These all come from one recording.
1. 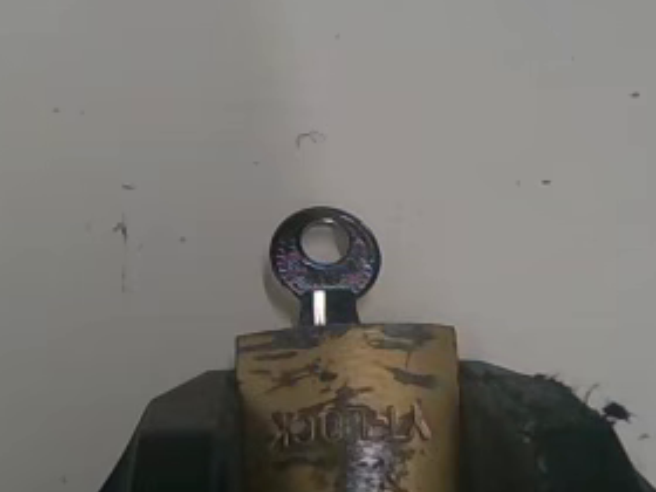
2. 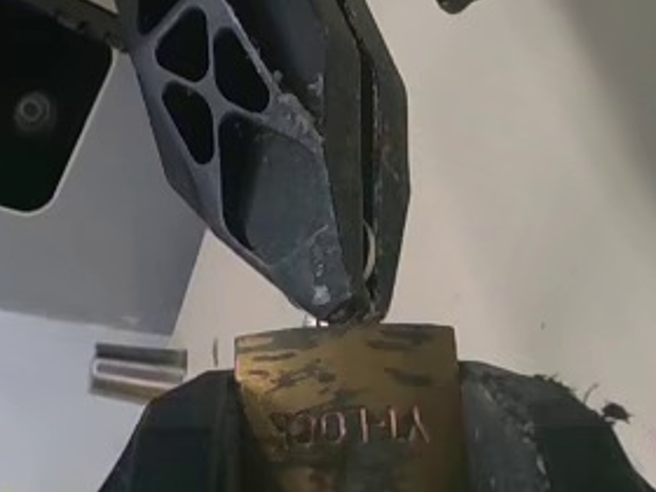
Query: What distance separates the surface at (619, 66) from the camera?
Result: It's about 22.9 cm away.
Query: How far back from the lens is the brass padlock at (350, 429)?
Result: Close to 9.4 cm.
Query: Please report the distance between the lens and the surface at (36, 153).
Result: It's 17.7 cm away.
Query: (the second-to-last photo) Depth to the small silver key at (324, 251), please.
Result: It's about 10.9 cm away.
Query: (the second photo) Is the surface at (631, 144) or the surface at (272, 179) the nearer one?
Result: I'd say the surface at (272, 179).
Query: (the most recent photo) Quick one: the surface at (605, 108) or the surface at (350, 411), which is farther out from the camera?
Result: The surface at (605, 108) is the more distant one.
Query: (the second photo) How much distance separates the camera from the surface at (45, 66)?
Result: Looks like 17.2 cm.
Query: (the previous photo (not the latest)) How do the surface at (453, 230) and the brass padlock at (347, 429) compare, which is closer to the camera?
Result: The brass padlock at (347, 429) is the nearer one.
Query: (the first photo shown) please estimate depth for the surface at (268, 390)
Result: Depth: 9.1 cm.
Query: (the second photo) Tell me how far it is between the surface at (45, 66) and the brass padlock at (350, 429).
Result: Roughly 10.9 cm in a straight line.
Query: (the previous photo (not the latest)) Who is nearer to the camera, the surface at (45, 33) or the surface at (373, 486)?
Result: Going with the surface at (373, 486).
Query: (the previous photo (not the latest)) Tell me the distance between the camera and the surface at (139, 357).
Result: 10.7 cm, roughly.
